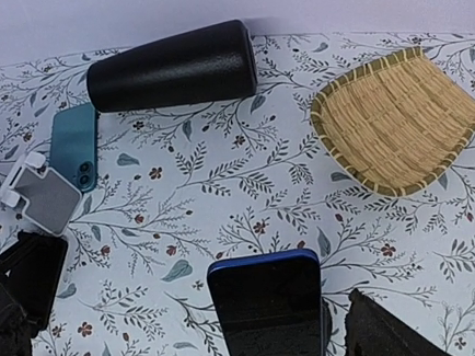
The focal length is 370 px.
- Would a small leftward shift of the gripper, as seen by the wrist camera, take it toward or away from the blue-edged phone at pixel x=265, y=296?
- away from
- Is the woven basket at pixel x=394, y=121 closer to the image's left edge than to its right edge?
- no
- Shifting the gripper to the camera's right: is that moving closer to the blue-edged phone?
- yes
